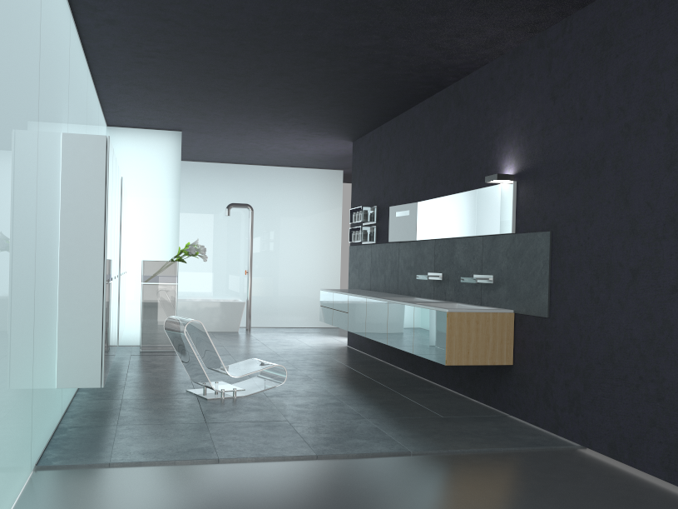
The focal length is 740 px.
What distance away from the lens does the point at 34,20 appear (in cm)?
483

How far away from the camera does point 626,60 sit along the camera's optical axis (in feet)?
19.3

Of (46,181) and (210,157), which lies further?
(210,157)

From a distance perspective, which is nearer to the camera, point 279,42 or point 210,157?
point 279,42

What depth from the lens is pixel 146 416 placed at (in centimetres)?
701

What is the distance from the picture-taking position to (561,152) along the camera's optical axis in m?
6.77

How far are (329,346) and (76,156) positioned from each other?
778cm

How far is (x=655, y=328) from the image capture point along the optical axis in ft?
17.8

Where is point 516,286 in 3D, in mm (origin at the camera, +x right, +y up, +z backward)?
(1790, -320, -7458)

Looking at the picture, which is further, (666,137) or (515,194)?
(515,194)

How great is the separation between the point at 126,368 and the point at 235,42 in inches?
189

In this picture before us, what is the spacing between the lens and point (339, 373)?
33.3 feet

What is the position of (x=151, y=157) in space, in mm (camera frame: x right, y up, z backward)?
(-3258, 1692, -12861)

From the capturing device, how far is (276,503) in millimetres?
4604

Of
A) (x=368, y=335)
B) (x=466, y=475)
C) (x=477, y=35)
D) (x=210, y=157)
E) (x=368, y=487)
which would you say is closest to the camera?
(x=368, y=487)

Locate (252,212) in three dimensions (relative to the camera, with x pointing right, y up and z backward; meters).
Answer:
(-1.92, 0.94, -16.38)

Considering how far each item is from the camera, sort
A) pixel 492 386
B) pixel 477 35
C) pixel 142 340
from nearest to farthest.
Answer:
1. pixel 477 35
2. pixel 492 386
3. pixel 142 340

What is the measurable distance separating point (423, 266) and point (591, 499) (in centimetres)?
533

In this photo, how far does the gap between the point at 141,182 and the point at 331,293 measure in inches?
154

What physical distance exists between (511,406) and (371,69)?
412cm

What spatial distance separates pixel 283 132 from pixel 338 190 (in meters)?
4.91

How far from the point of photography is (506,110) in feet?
25.8

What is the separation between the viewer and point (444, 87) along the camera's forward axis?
371 inches
